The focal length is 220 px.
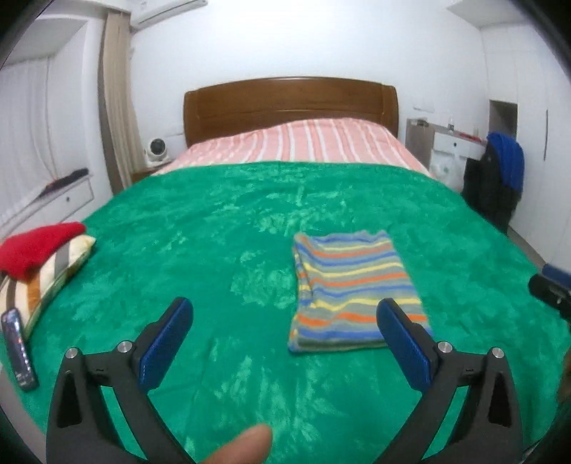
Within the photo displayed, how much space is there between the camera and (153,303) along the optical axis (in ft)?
0.953

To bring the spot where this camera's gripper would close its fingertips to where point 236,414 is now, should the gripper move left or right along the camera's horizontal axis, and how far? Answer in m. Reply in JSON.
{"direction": "left", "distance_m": 0.048}

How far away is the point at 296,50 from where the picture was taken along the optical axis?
1340mm

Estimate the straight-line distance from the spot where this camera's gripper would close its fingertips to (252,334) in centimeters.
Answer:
15.7

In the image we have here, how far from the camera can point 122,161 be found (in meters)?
1.626

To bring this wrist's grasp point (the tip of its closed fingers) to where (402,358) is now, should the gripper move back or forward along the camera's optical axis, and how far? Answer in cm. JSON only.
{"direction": "back", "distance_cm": 5.8}

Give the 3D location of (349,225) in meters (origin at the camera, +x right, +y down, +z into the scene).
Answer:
(0.148, -0.024, 0.484)

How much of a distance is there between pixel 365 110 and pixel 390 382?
6.033 ft

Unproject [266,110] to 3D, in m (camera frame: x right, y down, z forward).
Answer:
(-0.146, -0.997, 1.543)

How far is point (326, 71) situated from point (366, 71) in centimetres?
35.2

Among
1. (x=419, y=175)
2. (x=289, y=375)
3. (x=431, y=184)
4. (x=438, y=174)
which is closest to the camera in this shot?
(x=289, y=375)

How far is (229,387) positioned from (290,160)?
1.157m

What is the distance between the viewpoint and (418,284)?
0.309m

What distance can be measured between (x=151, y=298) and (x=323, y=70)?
1.914m

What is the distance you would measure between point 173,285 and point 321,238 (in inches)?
11.41

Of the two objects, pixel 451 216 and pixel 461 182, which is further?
pixel 461 182

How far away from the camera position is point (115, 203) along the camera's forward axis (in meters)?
0.692

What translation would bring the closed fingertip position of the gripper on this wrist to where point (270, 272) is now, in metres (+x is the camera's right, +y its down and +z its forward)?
(-0.023, 0.024, 0.227)

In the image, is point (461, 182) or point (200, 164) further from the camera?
point (461, 182)

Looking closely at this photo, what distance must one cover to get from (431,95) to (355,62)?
0.786 m

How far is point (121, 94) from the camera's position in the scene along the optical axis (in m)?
1.354

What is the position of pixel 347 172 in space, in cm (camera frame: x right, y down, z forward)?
(25.4, -25.6, 84.6)

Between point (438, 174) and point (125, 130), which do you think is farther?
point (125, 130)

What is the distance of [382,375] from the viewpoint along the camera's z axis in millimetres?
192

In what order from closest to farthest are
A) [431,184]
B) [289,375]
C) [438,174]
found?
[289,375] < [431,184] < [438,174]

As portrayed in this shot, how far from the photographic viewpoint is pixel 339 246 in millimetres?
409

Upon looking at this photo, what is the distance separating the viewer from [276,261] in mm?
382
